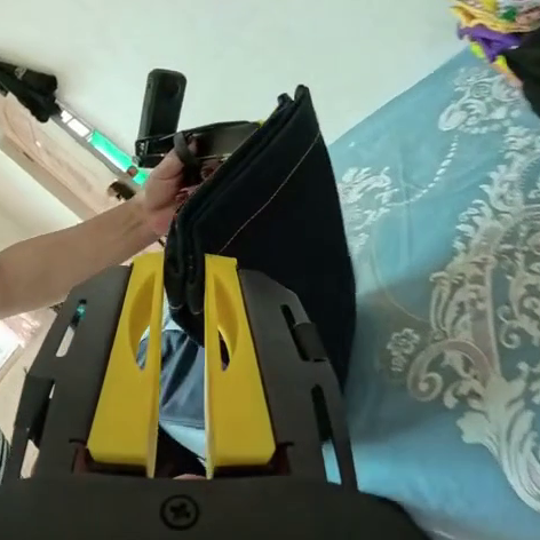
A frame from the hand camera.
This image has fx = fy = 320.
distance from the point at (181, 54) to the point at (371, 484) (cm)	152
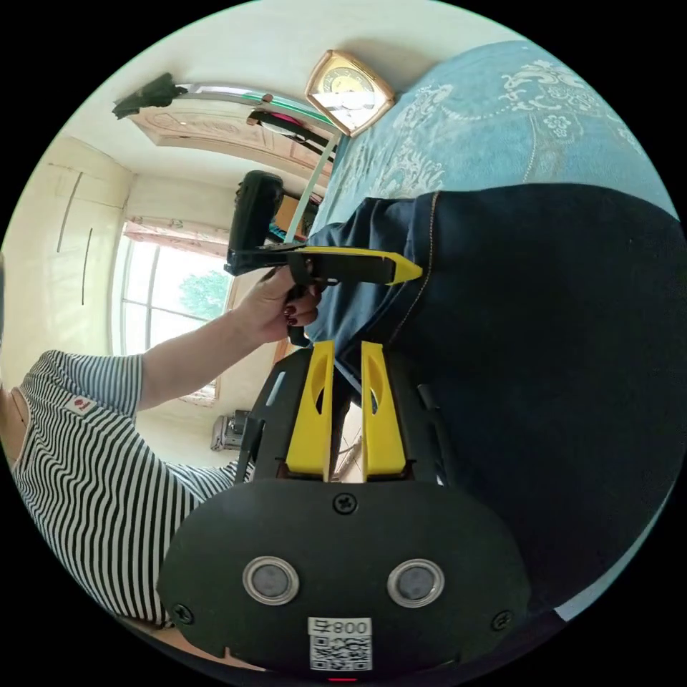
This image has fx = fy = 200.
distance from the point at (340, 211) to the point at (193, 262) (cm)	360
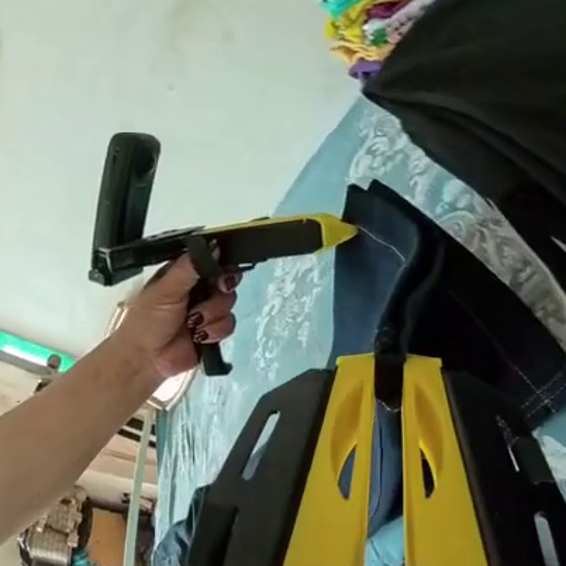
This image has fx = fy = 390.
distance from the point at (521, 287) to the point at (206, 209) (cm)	122
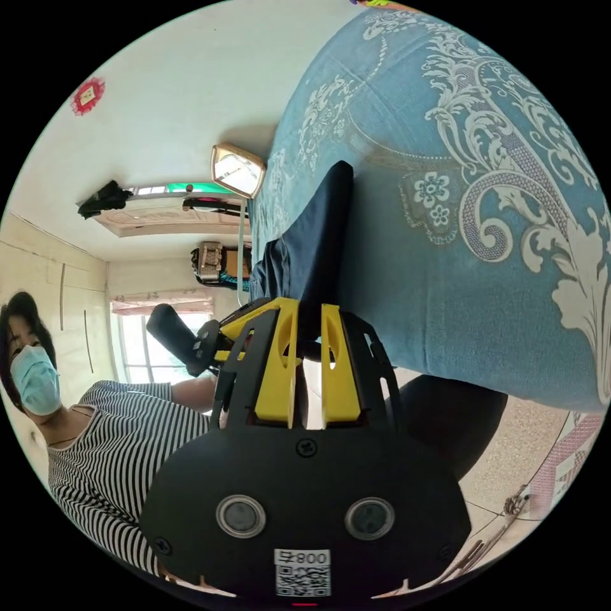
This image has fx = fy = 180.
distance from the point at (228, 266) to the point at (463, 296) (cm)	329
